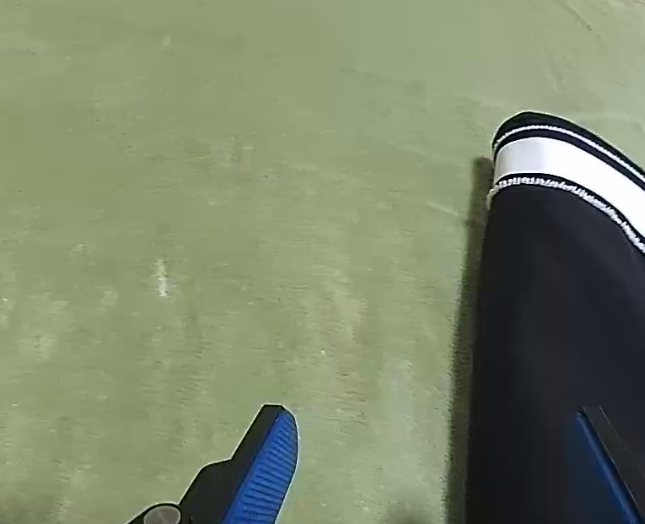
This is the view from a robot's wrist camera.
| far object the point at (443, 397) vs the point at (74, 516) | point at (443, 397) |
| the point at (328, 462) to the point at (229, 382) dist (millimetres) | 46 |
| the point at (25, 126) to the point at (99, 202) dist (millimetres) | 71 |
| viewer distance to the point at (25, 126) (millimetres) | 232 |
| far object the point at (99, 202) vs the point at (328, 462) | point at (99, 202) |
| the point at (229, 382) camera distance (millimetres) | 188 |
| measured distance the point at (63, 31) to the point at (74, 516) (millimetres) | 274 |
